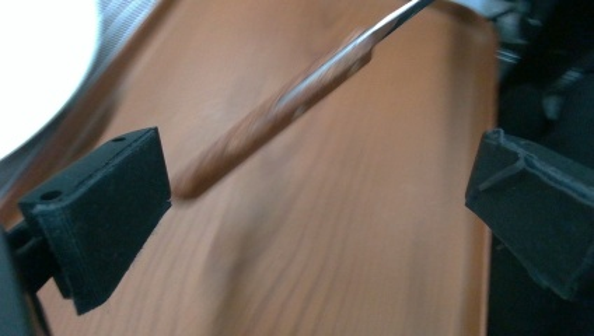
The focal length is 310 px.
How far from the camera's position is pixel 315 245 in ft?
0.594

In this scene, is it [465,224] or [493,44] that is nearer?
[465,224]

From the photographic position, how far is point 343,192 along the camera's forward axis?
7.74 inches

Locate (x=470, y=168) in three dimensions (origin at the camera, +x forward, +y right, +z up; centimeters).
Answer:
(21.7, 12.4, 0.0)

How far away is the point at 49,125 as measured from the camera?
18.3cm

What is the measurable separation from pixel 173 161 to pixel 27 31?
0.129 m

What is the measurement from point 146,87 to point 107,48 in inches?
1.82

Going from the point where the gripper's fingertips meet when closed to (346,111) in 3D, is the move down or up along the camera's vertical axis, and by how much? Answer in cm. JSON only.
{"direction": "up", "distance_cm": 3.7}

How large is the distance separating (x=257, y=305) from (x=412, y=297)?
9.0 cm

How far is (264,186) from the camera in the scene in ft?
0.625

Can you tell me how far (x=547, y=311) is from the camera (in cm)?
18.4

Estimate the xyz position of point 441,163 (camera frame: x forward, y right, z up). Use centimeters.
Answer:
(21.5, 10.3, 0.4)

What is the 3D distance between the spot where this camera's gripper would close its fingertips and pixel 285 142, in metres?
0.098

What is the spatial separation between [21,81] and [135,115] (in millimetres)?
65

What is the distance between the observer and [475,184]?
0.268 ft

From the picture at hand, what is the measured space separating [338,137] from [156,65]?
0.452 ft

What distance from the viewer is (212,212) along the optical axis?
0.180m

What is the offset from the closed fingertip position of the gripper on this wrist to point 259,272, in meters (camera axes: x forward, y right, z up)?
(0.063, -0.026, -0.063)

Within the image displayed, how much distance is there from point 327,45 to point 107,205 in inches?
8.58

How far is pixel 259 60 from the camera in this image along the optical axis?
0.745 feet

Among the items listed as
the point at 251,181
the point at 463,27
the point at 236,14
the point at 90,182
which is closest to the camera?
the point at 90,182

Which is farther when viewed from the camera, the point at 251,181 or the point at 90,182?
the point at 251,181

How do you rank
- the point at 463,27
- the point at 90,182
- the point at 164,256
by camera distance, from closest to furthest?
the point at 90,182
the point at 164,256
the point at 463,27

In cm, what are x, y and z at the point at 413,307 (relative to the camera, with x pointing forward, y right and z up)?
(17.5, 6.8, -8.1)

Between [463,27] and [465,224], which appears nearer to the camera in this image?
[465,224]

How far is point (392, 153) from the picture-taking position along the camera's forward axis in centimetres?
21.3

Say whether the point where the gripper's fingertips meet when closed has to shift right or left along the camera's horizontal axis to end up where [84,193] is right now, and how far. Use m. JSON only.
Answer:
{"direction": "left", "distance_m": 0.045}
